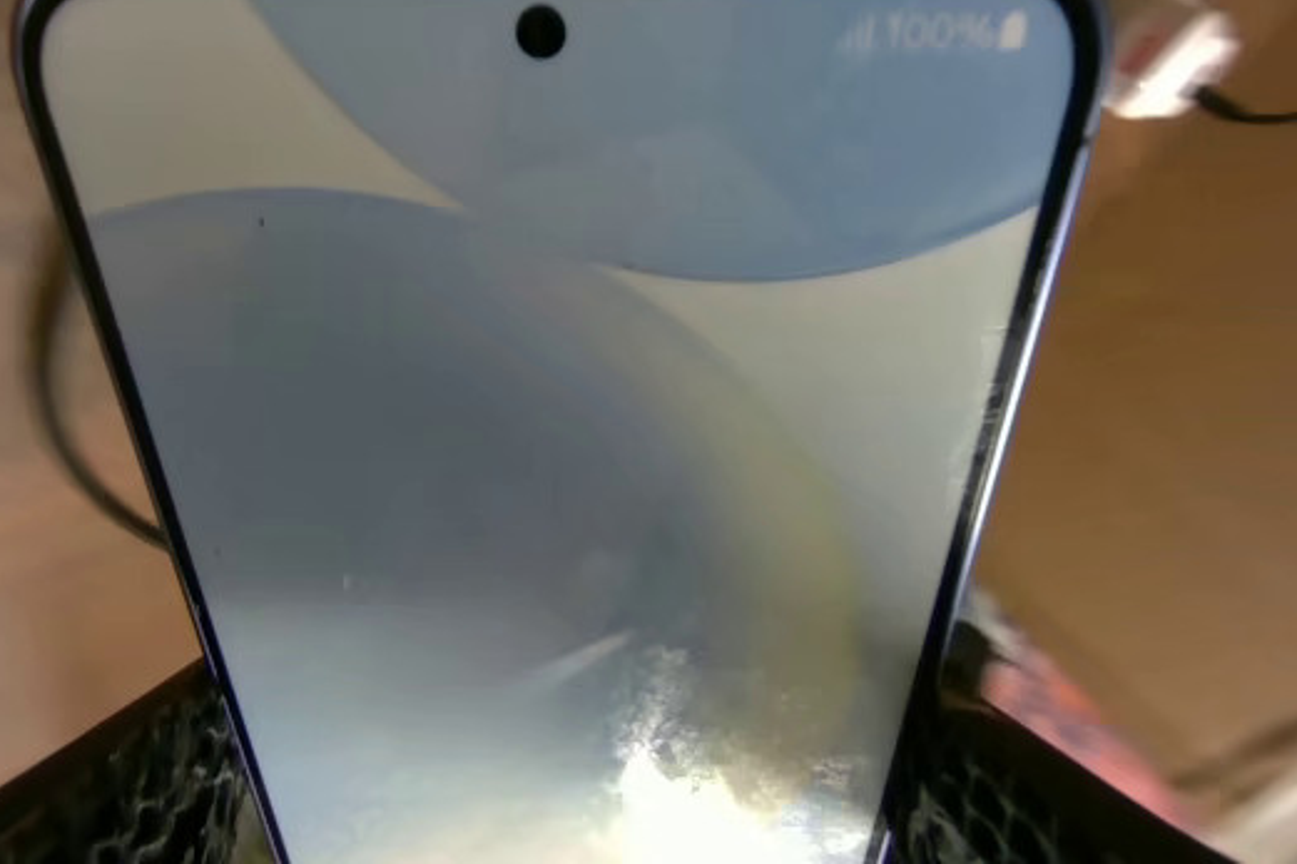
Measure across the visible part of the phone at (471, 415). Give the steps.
Actual size ≈ 7.9 cm
Endpoints: (128, 415), (1009, 415)
Apparent size = 1009 − 128 = 881 px
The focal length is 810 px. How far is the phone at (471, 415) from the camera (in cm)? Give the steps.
Distance from the camera = focal length × actual size ÷ apparent size = 810 × 7.9 ÷ 881 = 7.3 cm
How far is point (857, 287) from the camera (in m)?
0.066
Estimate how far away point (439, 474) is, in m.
0.077
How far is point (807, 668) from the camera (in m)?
0.086
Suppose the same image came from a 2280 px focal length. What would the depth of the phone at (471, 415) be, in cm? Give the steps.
Distance from the camera = focal length × actual size ÷ apparent size = 2280 × 7.9 ÷ 881 = 20.4 cm
